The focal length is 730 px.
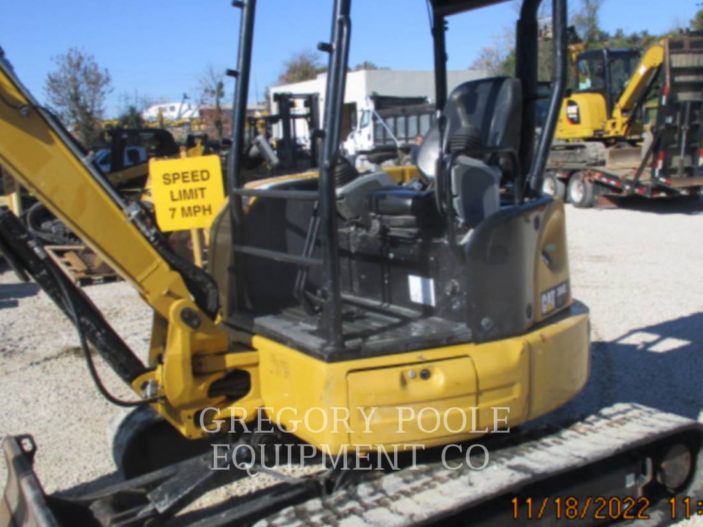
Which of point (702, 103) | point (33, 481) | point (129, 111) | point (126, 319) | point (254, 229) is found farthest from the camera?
point (129, 111)

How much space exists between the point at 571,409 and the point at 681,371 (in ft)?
4.21

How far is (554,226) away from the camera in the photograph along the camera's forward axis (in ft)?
11.5

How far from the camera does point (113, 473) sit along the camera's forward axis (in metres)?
4.15

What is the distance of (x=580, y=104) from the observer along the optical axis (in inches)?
659

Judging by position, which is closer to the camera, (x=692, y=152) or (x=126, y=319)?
(x=126, y=319)

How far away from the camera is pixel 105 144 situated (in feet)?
46.0

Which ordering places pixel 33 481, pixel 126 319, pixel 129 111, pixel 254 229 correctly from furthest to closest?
pixel 129 111, pixel 126 319, pixel 254 229, pixel 33 481

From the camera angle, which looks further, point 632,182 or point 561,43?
point 632,182

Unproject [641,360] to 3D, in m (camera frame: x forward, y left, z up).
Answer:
(5.90, -2.33, -0.78)

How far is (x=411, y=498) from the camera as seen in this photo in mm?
2774

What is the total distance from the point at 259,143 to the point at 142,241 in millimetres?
899

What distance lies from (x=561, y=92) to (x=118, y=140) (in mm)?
10160

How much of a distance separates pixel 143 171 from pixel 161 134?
2.79 feet

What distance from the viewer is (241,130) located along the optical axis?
3.72 m

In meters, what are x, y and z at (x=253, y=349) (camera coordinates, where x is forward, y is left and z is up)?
(3.33, 0.45, -0.39)

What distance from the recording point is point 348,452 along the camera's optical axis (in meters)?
2.93

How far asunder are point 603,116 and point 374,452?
15.3 m

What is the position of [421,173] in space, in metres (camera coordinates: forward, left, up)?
(3.85, -0.37, 0.48)

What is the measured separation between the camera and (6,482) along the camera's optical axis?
409cm

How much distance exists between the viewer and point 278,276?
3777mm

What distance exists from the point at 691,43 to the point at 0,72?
14512 millimetres

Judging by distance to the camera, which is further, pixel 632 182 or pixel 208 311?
pixel 632 182
